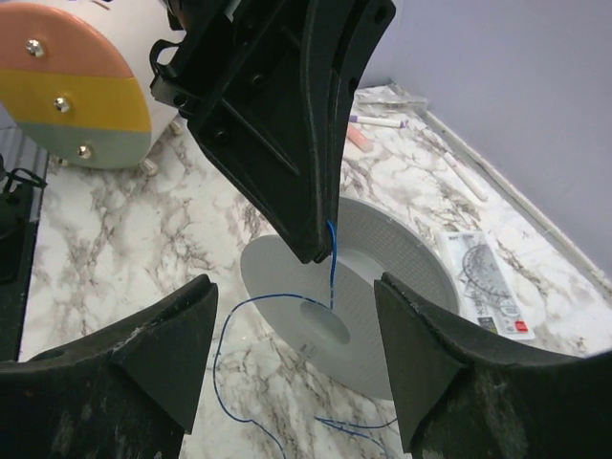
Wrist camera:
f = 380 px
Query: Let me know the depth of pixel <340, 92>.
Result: 16.3 centimetres.
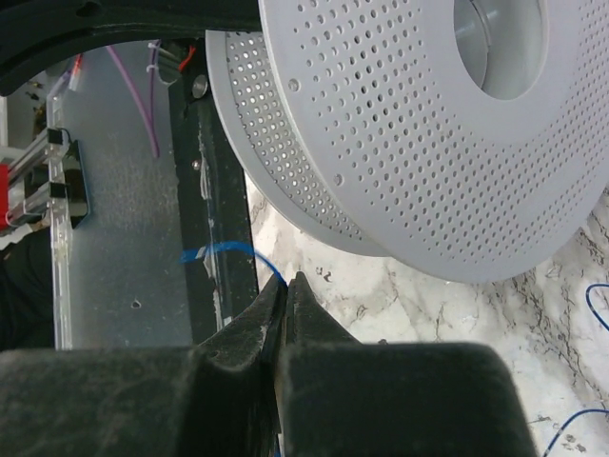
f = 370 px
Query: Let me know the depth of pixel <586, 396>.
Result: 23.5 centimetres.
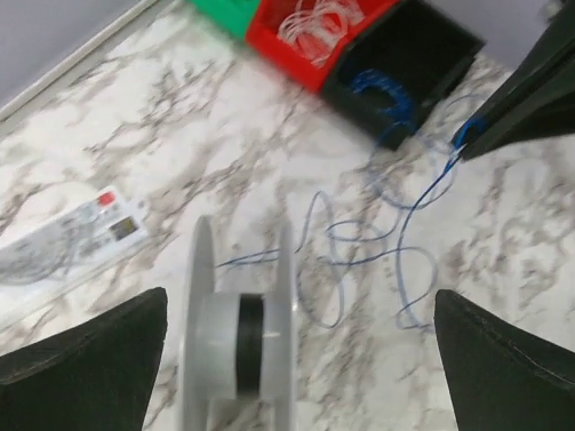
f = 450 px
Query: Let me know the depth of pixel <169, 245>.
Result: 48.5 centimetres.
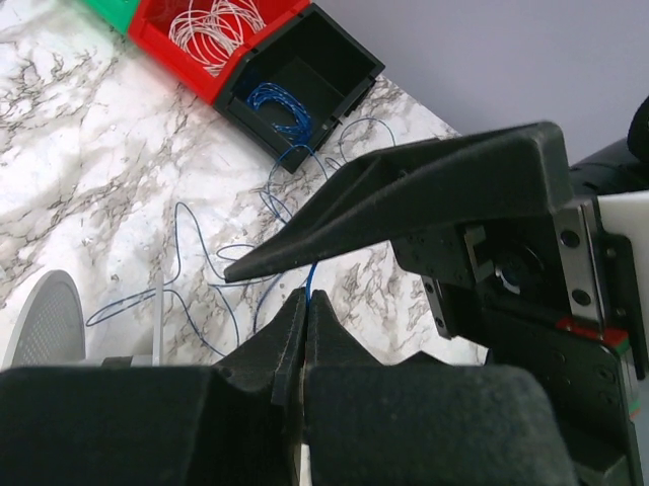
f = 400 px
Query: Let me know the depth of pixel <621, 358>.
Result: 11.5 centimetres.
